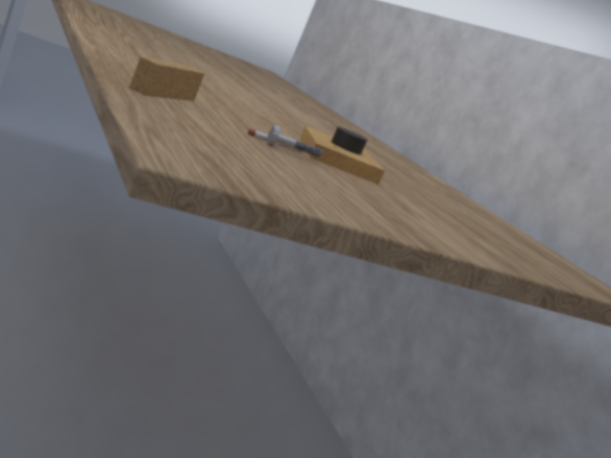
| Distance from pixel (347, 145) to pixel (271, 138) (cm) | 15.0 cm |
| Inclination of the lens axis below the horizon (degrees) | 15° |
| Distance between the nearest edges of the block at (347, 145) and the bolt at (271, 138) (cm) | 1.7 cm |
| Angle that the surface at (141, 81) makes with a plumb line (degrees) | 0° |
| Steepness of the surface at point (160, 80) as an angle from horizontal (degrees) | 90° |
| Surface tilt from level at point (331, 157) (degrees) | 89° |
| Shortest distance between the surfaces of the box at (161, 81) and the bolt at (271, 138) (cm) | 14.8 cm |
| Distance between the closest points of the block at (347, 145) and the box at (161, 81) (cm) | 18.0 cm |
